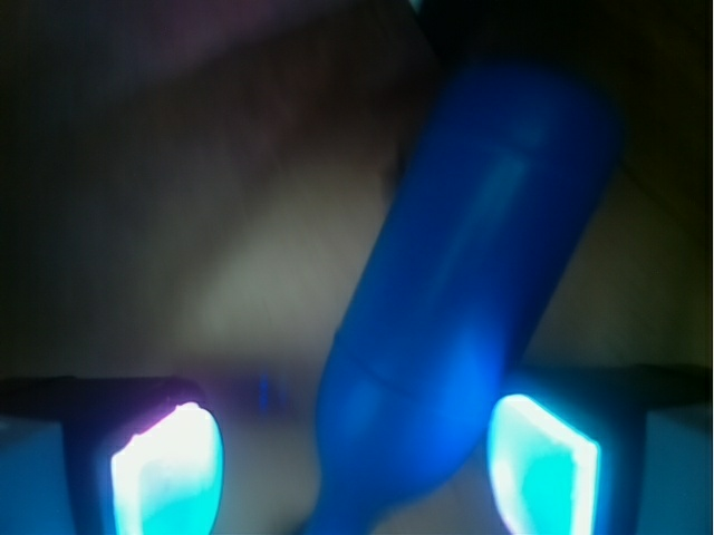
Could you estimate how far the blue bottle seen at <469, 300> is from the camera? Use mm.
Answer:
56 mm.
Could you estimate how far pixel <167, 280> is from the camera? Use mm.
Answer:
93 mm.
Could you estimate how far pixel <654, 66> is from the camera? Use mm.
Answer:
80 mm.
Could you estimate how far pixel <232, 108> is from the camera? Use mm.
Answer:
93 mm.
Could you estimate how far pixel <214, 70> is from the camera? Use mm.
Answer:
93 mm.
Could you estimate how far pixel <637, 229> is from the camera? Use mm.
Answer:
83 mm.
